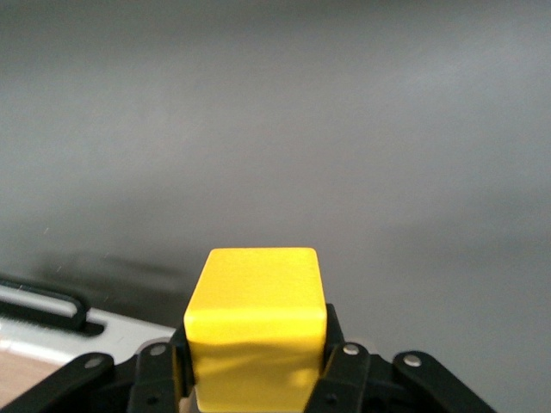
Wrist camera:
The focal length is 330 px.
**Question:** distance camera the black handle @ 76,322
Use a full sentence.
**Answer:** The z-distance from the camera to the black handle @ 76,322 is 31.4 centimeters.

